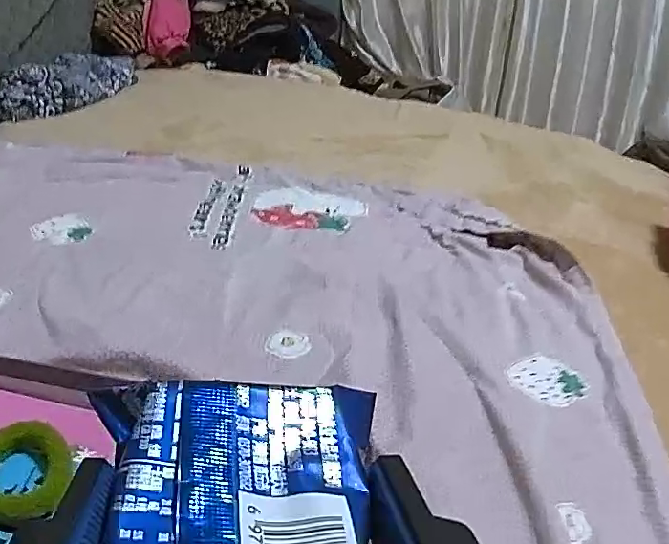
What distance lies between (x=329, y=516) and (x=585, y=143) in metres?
1.53

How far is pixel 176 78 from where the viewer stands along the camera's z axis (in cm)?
142.5

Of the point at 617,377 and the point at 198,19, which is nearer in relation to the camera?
the point at 617,377

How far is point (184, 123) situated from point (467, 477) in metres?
0.89

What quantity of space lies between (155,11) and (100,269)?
1297 millimetres

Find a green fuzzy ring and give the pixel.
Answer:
(17, 473)

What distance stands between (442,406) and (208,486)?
362mm

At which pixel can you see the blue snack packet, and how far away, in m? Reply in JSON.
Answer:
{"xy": [242, 502], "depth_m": 0.098}

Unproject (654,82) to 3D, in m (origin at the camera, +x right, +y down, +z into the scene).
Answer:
(1.544, -0.909, 2.399)

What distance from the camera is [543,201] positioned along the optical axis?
3.107 feet

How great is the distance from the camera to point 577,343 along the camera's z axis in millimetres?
546

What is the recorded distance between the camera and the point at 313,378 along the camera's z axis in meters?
0.45

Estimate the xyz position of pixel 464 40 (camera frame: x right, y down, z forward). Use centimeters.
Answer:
(58.5, -99.5, 236.4)

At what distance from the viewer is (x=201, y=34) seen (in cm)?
165.6

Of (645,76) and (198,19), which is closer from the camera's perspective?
(198,19)

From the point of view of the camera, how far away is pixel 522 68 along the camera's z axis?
7.861ft

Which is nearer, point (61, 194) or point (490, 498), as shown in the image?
point (490, 498)

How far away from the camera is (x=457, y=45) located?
2373 millimetres

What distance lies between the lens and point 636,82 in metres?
2.40
